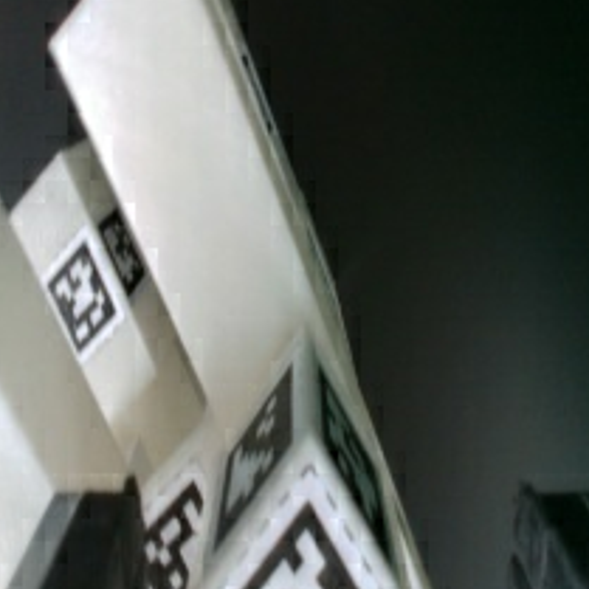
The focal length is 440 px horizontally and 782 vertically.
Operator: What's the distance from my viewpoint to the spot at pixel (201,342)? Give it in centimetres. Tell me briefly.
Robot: About 10.0 cm.
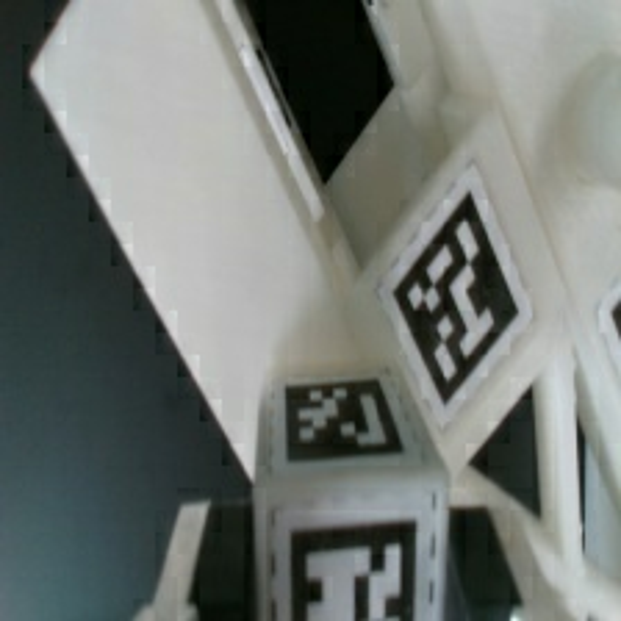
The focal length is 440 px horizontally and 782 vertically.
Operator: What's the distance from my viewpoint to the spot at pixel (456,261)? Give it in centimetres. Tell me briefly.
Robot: About 12.0 cm.
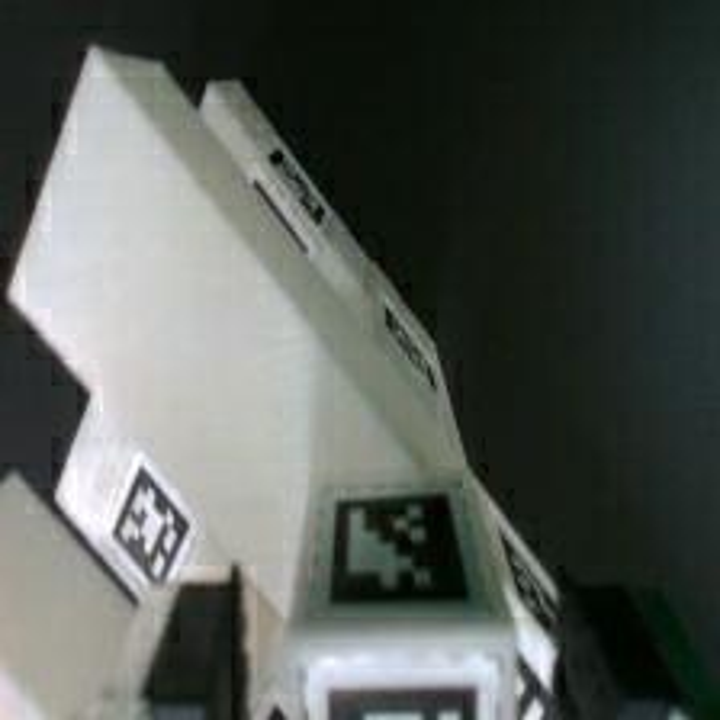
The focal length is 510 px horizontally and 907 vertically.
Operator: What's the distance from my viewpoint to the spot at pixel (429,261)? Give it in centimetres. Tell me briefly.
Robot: About 19.3 cm.
